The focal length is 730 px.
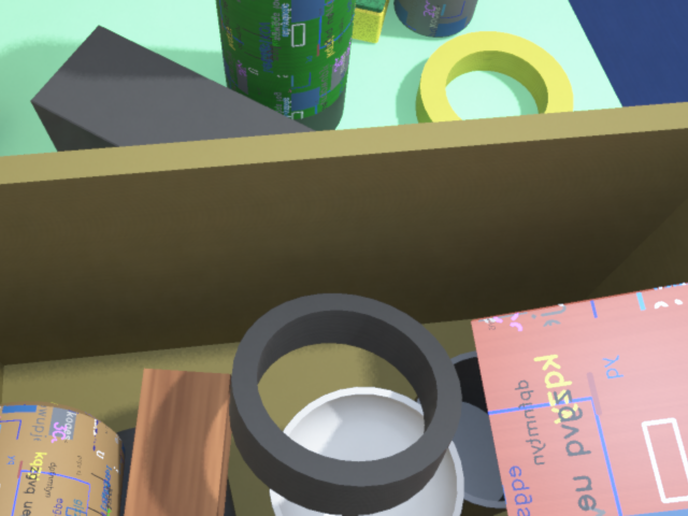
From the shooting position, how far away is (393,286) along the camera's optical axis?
41.8cm

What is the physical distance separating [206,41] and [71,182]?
0.34 meters

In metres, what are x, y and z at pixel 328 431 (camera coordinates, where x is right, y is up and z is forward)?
(-0.008, -0.084, 0.355)

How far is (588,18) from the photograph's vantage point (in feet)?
3.44

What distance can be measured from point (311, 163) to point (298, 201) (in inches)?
1.18

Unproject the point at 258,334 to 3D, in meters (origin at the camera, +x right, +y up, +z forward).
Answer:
(-0.037, -0.033, 0.314)

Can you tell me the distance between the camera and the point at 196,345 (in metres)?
0.47

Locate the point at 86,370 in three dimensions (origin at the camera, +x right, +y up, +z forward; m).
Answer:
(-0.164, -0.071, 0.460)

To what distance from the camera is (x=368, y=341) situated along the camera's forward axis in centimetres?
34.4

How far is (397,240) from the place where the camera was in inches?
14.20

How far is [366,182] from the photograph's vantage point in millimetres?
304

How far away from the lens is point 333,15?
0.43 meters

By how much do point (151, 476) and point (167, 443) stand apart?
0.02 m

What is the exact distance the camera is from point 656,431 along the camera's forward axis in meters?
0.29

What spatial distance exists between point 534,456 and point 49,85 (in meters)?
0.35

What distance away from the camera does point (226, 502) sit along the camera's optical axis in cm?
37.9
